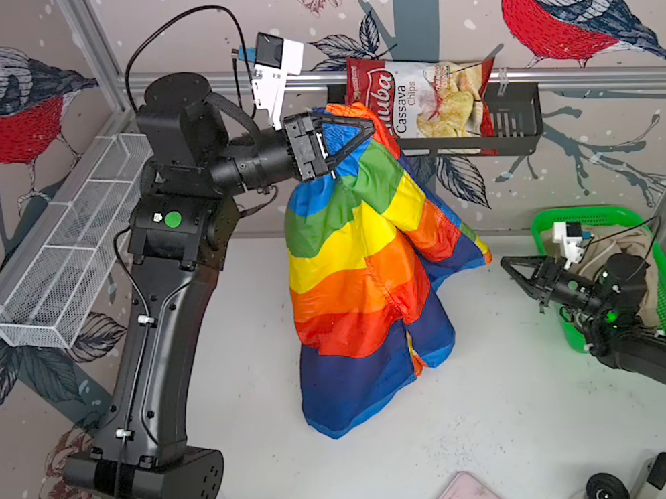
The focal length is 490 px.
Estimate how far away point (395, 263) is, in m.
0.662
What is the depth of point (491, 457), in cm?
87.8
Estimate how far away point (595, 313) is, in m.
0.758
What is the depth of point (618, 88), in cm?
101.0
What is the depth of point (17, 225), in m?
0.742
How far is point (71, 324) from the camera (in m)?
0.693
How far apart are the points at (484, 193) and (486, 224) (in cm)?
8.8
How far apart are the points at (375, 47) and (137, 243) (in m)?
0.688
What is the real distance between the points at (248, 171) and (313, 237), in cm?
17.1
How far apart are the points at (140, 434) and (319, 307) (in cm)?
38.9
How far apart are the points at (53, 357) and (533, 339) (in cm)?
88.9
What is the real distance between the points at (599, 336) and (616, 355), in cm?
4.7
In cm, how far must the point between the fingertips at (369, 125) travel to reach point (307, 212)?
14.6
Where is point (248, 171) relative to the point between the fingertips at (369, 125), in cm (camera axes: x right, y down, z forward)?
-12.0, 6.4, -5.6
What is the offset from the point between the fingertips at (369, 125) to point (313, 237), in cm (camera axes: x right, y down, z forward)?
-8.2, 12.0, 10.1
